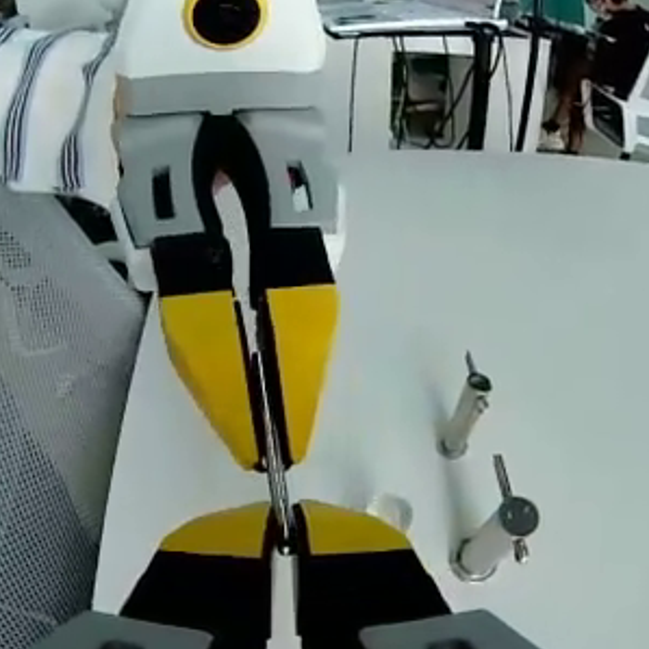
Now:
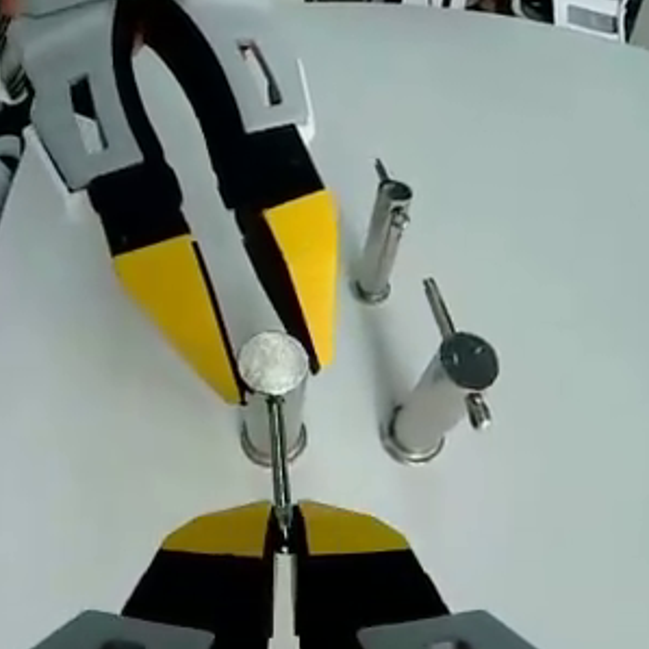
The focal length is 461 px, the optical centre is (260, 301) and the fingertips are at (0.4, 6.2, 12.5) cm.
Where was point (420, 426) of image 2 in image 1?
[480, 554]
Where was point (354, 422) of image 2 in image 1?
[430, 546]
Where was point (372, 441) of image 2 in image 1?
[442, 561]
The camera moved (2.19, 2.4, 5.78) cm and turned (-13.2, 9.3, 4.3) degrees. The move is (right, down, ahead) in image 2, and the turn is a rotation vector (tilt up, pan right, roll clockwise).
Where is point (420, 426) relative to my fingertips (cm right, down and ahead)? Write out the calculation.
In image 1: (480, 554)
Lens distortion: too large to triangulate
Estimated depth: about 14.7 cm
Right of the camera: about 5.4 cm
Down from the camera: about 4.3 cm
Offset = (right, down, depth) - fingertips = (5.4, 4.3, 14.7) - (0.4, 6.2, 12.5) = (5.0, -1.9, 2.2) cm
If I closed now, would that point be between the fingertips? no
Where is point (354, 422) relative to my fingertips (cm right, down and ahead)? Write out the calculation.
In image 1: (430, 546)
Lens distortion: too large to triangulate
Estimated depth: about 17.8 cm
Right of the camera: about 3.8 cm
Down from the camera: about 4.9 cm
Offset = (right, down, depth) - fingertips = (3.8, 4.9, 17.8) - (0.4, 6.2, 12.5) = (3.4, -1.3, 5.3) cm
If I closed now, would that point be between the fingertips? no
